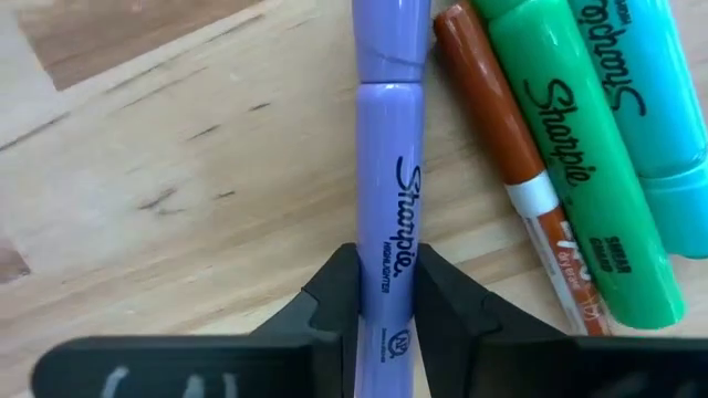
Question: What's the camera's distance to the point at x=365, y=54? No need to be exact.
Answer: About 75 mm from the camera.

Question: Find the real distance, not the image one, between the orange marker at pixel x=499, y=144 and the purple marker at pixel x=389, y=166. No need to be exact.
Answer: Estimated: 29 mm.

Question: How far is the point at x=282, y=345 located from the point at x=365, y=54? No need to be exact.
Answer: About 61 mm apart.

Question: Say how much deeper the orange marker at pixel x=499, y=144 sits than the point at x=282, y=345. No need to be exact.
Answer: The gap is 53 mm.

Question: depth from camera for the purple marker at pixel x=389, y=166
No need to be exact.
Answer: The depth is 79 mm.

Question: Taking the point at x=642, y=74 as the closer one, how much farther is the point at x=132, y=285? No need to be exact.
Answer: Something like 29 mm.

Question: I'd like the distance from the camera to the point at x=195, y=299. No need to be exact.
Answer: That's 107 mm.

Question: distance between the point at x=195, y=299 and the point at x=642, y=74? No need to be exact.
Answer: Estimated: 128 mm.

